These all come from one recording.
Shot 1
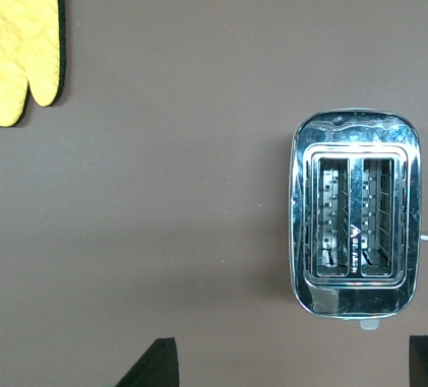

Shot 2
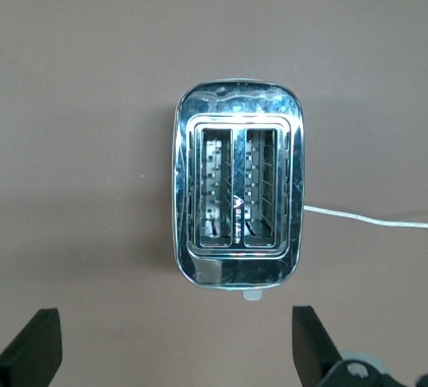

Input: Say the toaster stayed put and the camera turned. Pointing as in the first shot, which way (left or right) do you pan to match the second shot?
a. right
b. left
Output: a
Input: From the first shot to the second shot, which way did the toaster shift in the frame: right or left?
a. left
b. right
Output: a
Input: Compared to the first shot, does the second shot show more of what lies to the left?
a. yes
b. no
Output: b
